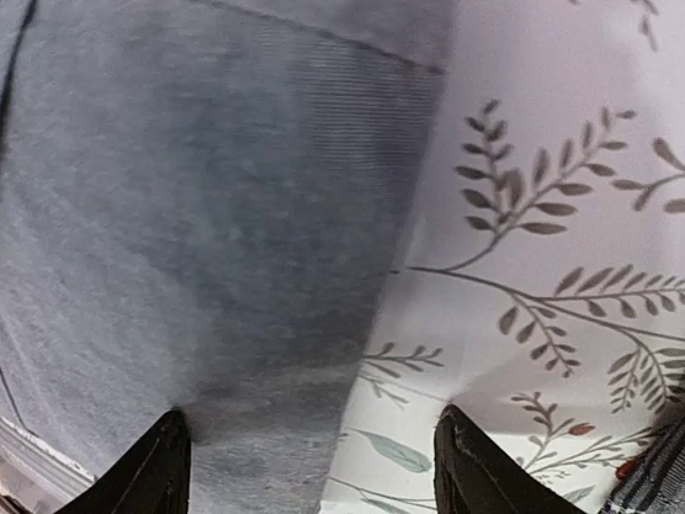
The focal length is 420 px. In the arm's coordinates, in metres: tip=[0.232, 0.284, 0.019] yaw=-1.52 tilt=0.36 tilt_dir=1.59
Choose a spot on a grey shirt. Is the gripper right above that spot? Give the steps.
Grey shirt: pixel (194, 194)
Going straight down, the gripper lands at: (324, 401)
Error right in the image ≈ -0.026 m
Error up in the image ≈ 0.056 m
Image right, in the arm's axes = (cos(yaw), sin(yaw)) = (cos(-1.52), sin(-1.52)) = (0.051, -0.999)
Image up, in the arm's axes = (-sin(yaw), cos(yaw)) = (0.999, 0.051)
Move = error right · image right + error up · image up = -0.026 · (0.051, -0.999) + 0.056 · (0.999, 0.051) = (0.055, 0.029) m
Target = tip + move = (0.232, 0.284) + (0.055, 0.029) = (0.287, 0.313) m
Distance to move = √(0.055² + 0.029²) = 0.062 m
Lined up (within 0.02 m)? 0.062 ≥ 0.02, so no
